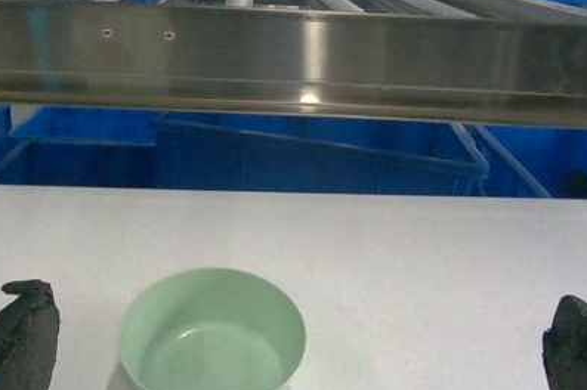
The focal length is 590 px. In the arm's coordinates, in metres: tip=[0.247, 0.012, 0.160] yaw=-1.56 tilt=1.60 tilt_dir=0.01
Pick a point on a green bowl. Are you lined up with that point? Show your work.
Green bowl: at (212, 349)
Spot straight below the gripper: below the image
Gap right in the image ≈ -0.032 m
Gap up in the image ≈ 0.231 m
Image right, in the arm's axes = (cos(yaw), sin(yaw)) = (cos(-1.56), sin(-1.56)) = (0.011, -1.000)
Image up, in the arm's axes = (-sin(yaw), cos(yaw)) = (1.000, 0.011)
Move = gap right × image right + gap up × image up = -0.032 × (0.011, -1.000) + 0.231 × (1.000, 0.011) = (0.231, 0.035) m
Goal = tip + move = (0.247, 0.012) + (0.231, 0.035) = (0.478, 0.047) m
Length of the move = √(0.231² + 0.035²) = 0.234 m
Lined up (within 0.02 m)? 0.234 ≥ 0.02, so no
